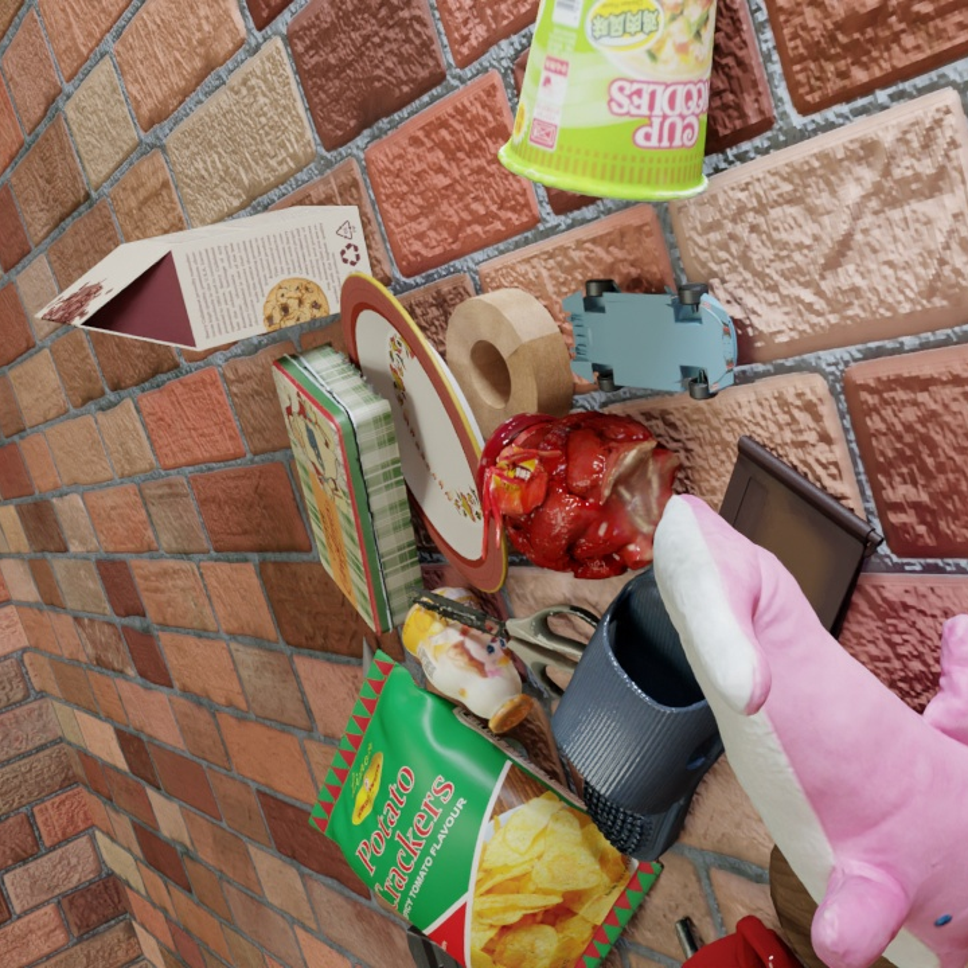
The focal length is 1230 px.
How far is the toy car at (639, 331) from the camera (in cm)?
63.3
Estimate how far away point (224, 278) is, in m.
0.816
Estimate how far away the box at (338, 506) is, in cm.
92.0
